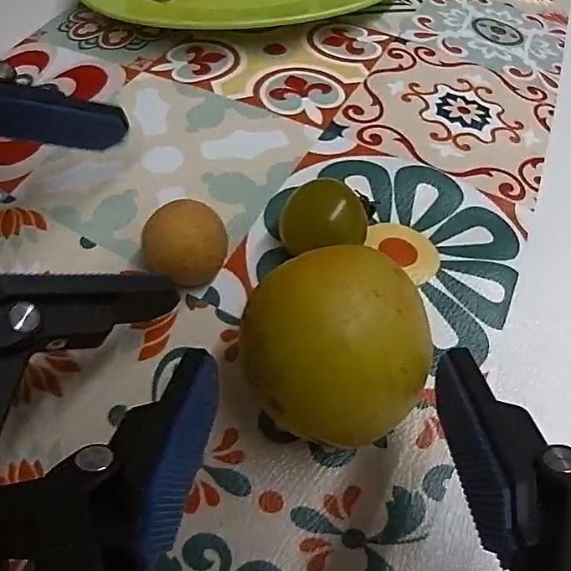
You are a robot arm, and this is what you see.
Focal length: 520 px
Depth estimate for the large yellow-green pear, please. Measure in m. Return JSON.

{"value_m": 0.107}

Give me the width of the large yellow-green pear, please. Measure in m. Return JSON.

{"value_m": 0.045}

